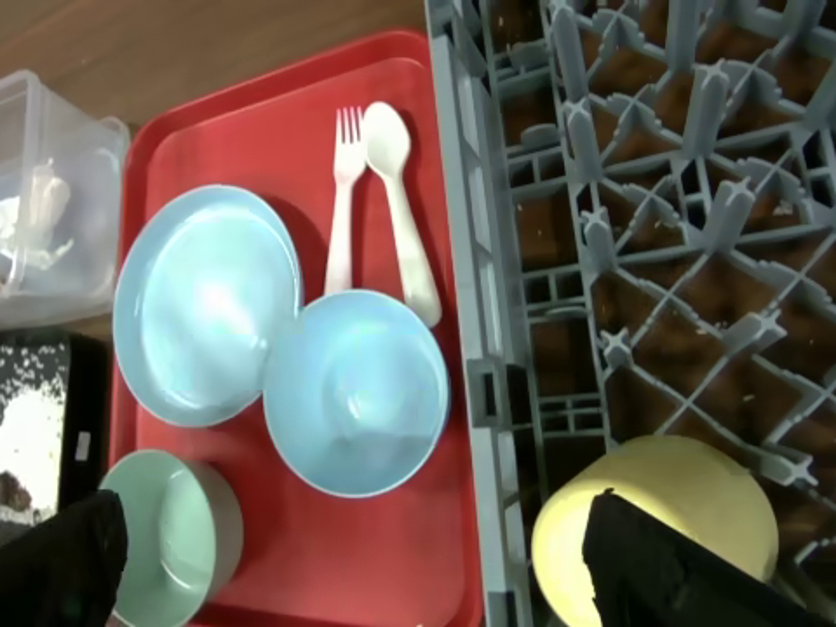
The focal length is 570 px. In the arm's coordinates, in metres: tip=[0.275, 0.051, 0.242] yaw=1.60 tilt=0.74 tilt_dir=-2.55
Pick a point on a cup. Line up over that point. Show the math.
Cup: pixel (709, 495)
Going straight down, the gripper lands at: (548, 448)
Error right in the picture ≈ 0.065 m
Error up in the picture ≈ -0.009 m
Picture right, in the arm's axes = (cos(yaw), sin(yaw)) = (cos(1.60), sin(1.60)) = (-0.029, 1.000)
Picture up, in the arm's axes = (-sin(yaw), cos(yaw)) = (-1.000, -0.029)
Move = error right · picture right + error up · picture up = 0.065 · (-0.029, 1.000) + (-0.009) · (-1.000, -0.029) = (0.007, 0.065) m
Goal = tip + move = (0.275, 0.051) + (0.007, 0.065) = (0.282, 0.116) m
Length of the move = √(0.007² + 0.065²) = 0.065 m
Lined up already (within 0.02 m)? 0.065 ≥ 0.02, so no
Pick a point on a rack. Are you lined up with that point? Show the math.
Rack: pixel (640, 175)
Going straight down, the gripper lands at: (548, 448)
Error right in the picture ≈ 0.056 m
Error up in the picture ≈ 0.149 m
Picture right, in the arm's axes = (cos(yaw), sin(yaw)) = (cos(1.60), sin(1.60)) = (-0.029, 1.000)
Picture up, in the arm's axes = (-sin(yaw), cos(yaw)) = (-1.000, -0.029)
Move = error right · picture right + error up · picture up = 0.056 · (-0.029, 1.000) + 0.149 · (-1.000, -0.029) = (-0.151, 0.052) m
Goal = tip + move = (0.275, 0.051) + (-0.151, 0.052) = (0.124, 0.103) m
Length of the move = √((-0.151)² + 0.052²) = 0.160 m
Lined up (within 0.02 m)? 0.160 ≥ 0.02, so no
